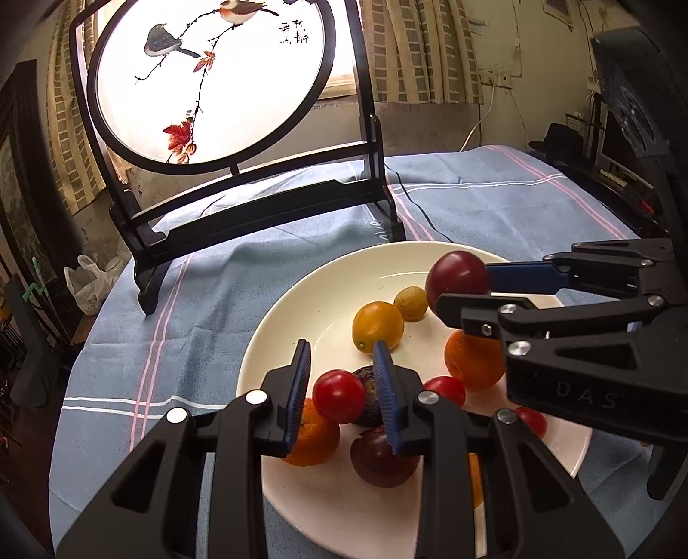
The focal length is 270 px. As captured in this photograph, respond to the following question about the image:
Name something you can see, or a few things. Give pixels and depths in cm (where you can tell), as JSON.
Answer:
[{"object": "dark plum", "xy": [383, 456], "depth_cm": 10.9}, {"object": "black cable", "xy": [414, 202]}, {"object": "red tomato", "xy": [339, 396], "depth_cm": 12.6}, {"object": "blue cloth", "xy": [172, 323], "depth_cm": 25.3}, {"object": "black stand", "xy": [258, 207], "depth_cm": 31.2}, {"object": "yellow tomato", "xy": [377, 327], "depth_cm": 17.6}]

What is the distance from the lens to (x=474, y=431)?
0.064 m

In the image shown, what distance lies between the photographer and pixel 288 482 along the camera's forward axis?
12.0cm

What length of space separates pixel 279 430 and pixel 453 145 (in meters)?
1.166

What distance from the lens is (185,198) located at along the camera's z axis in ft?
0.901

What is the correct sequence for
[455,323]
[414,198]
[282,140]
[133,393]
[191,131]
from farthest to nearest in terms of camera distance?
[282,140]
[414,198]
[191,131]
[133,393]
[455,323]

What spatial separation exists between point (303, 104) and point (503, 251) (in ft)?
0.935

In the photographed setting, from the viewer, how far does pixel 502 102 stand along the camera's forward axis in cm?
78.2

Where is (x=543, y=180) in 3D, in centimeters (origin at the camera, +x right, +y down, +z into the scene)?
(40.1, -20.1, 37.6)

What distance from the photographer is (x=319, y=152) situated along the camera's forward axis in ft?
0.926

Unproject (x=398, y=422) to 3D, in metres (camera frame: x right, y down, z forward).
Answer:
(0.018, 0.043, 0.071)

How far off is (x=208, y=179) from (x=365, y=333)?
994 millimetres

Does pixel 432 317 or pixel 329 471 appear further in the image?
pixel 432 317

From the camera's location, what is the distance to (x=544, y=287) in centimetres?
11.2

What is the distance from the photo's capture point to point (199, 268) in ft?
1.048

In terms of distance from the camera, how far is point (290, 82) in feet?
0.744

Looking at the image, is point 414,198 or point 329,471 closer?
point 329,471

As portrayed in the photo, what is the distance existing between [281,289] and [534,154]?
1275mm
